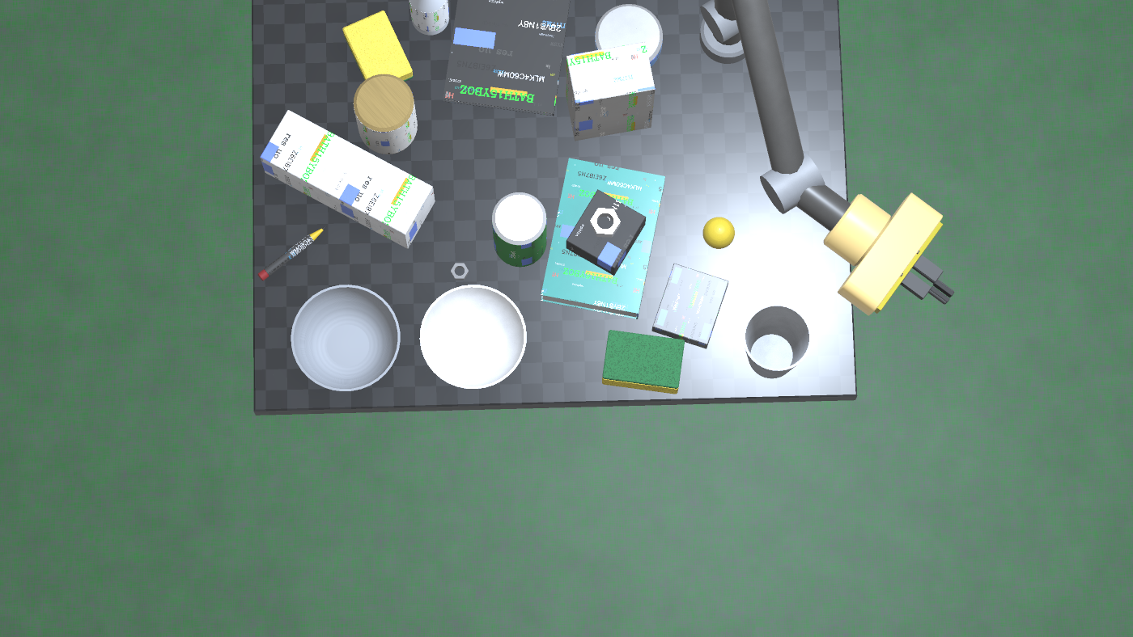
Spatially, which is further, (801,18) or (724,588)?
(724,588)

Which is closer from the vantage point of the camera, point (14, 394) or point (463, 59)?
point (463, 59)

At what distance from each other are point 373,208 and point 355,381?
0.698 feet

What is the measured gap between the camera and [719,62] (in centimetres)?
404.2

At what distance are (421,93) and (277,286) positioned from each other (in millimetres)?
306

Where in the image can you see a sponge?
[642,361]

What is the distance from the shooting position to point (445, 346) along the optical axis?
12.996 feet

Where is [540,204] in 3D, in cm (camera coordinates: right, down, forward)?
(-3.2, -13.8, 388.1)

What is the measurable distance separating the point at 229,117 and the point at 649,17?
951 mm

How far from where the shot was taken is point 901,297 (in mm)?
4697

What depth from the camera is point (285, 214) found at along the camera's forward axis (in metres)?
4.002

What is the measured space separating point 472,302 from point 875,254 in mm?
529

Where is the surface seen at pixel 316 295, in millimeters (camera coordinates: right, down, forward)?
(-307, -28, 3930)

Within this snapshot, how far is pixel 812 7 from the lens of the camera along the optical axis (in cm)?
406.3

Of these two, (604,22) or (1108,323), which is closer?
(604,22)

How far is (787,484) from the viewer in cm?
463.6

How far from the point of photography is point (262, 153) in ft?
12.932

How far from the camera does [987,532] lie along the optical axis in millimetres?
4621
